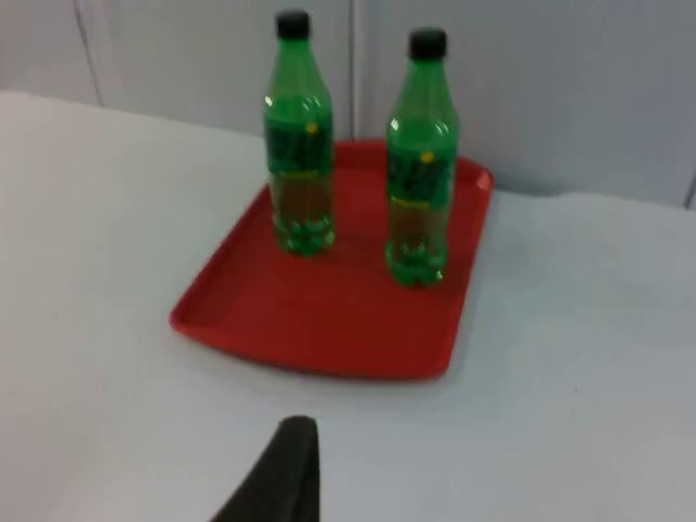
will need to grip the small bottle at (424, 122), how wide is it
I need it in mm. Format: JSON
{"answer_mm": 57}
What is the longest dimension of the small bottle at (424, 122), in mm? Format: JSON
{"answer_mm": 233}
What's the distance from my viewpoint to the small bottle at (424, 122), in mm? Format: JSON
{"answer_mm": 535}
